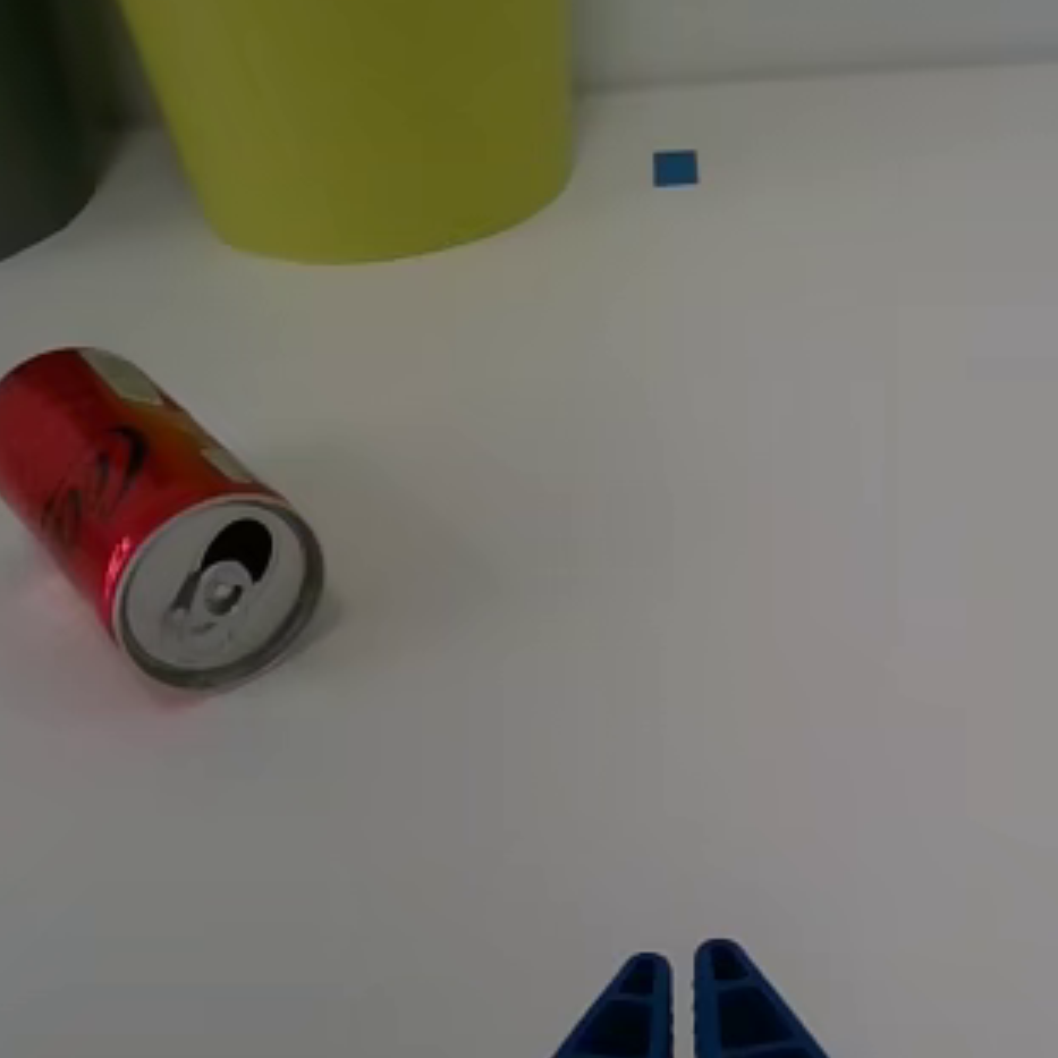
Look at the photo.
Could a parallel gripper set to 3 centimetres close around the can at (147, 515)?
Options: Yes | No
No
